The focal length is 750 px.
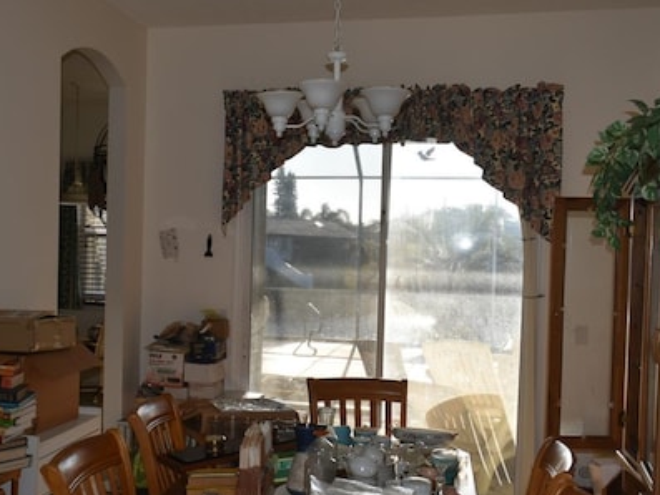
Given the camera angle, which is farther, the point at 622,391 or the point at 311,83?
the point at 622,391

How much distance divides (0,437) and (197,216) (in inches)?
93.2

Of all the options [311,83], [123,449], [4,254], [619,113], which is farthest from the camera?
[619,113]

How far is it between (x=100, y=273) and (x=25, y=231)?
3.72 m

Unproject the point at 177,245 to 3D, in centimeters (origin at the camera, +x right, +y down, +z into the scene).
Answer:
(-100, -2, 485)

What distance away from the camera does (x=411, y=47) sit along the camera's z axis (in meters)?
4.62

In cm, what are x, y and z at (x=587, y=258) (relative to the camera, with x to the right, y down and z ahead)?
(147, 6, 447)

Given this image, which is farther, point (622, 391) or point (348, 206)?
point (348, 206)

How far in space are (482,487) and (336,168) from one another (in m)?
2.15

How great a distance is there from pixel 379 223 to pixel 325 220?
1.13ft

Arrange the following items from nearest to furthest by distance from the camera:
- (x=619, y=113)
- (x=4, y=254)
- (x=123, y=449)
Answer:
1. (x=123, y=449)
2. (x=4, y=254)
3. (x=619, y=113)

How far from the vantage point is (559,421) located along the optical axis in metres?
4.33

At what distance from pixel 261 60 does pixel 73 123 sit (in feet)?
9.00

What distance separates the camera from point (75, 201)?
675 centimetres

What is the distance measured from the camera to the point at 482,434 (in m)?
4.65

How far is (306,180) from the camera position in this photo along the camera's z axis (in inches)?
189

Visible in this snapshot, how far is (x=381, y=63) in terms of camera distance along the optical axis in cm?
464

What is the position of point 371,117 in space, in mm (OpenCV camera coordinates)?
(158, -507, 2977)

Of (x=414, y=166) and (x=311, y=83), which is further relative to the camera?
(x=414, y=166)

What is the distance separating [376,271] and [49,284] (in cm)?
201

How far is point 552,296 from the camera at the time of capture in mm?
4225

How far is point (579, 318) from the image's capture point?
447 centimetres

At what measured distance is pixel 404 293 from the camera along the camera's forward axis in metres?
4.71
